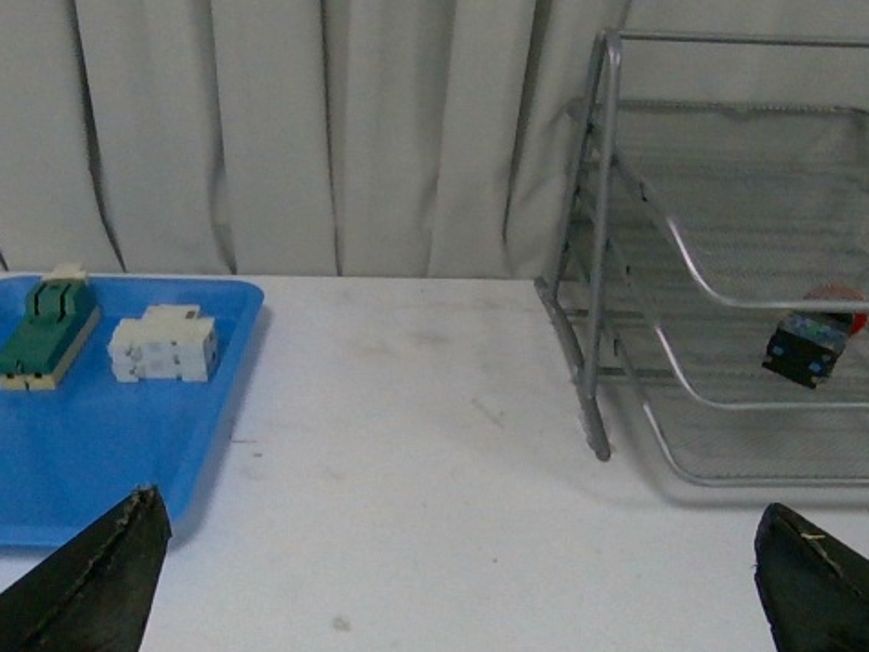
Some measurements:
<question>How about the white terminal block located at (163,345), does it exceed 2 inches across?</question>
<answer>yes</answer>
<question>Would you mind estimating how wide the green-topped switch block located at (46,334) is? Report lengths in inches. Roughly is fine.</question>
<answer>Approximately 2 inches.</answer>
<question>How far away does the button sit from the point where this was shot? Report lengths in inches. Roughly is fine.</question>
<answer>Somewhere near 19 inches.</answer>
<question>Give me the depth of the green-topped switch block located at (46,334). Report lengths in inches. Roughly is fine.</question>
<answer>About 23 inches from the camera.</answer>
